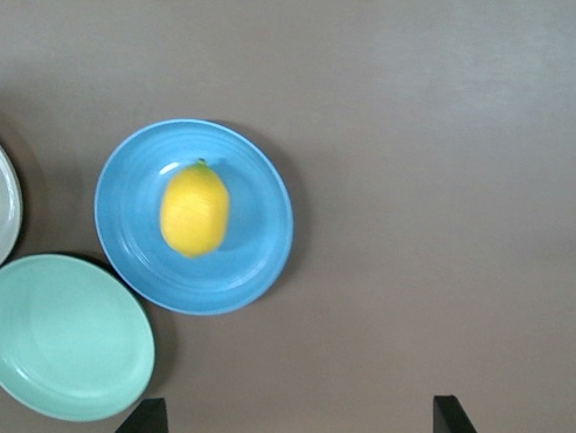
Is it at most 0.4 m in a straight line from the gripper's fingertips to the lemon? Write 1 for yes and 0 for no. 1
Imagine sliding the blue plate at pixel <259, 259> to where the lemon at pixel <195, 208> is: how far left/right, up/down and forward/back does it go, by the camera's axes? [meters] left: 0.049, up: 0.047, back: 0.056
